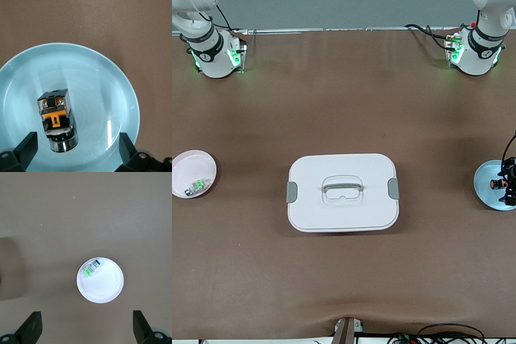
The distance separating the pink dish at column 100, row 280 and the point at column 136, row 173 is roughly forty-three centimetres.
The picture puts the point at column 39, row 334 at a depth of fifteen centimetres.
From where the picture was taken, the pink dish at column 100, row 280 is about sixty-two centimetres away.
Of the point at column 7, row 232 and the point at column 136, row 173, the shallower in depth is the point at column 136, row 173.
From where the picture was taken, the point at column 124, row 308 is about sixty-three centimetres away.
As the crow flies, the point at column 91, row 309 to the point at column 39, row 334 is fifty-two centimetres.
